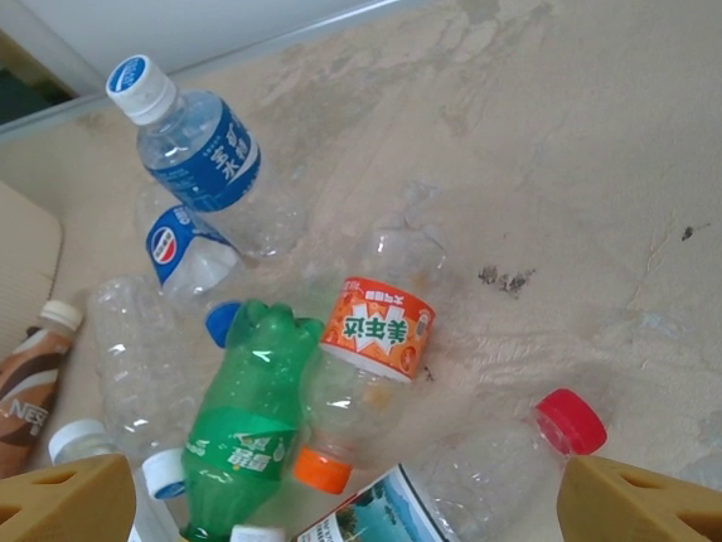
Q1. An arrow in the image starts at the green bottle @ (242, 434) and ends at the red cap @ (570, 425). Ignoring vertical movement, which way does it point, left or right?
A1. right

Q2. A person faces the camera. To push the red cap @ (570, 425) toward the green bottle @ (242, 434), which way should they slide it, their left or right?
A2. right

